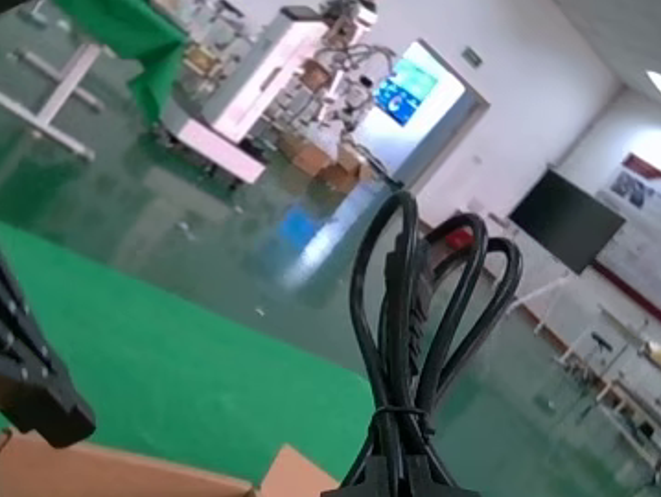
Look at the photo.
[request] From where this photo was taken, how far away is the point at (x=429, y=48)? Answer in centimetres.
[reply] 745 centimetres
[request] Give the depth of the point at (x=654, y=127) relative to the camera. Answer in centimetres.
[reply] 748 centimetres
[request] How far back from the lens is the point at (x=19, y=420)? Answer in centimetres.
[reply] 34 centimetres
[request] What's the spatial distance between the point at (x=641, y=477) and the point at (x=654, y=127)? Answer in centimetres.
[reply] 418 centimetres
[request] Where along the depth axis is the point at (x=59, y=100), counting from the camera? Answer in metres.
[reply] 4.24 metres
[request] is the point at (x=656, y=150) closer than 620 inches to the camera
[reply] Yes
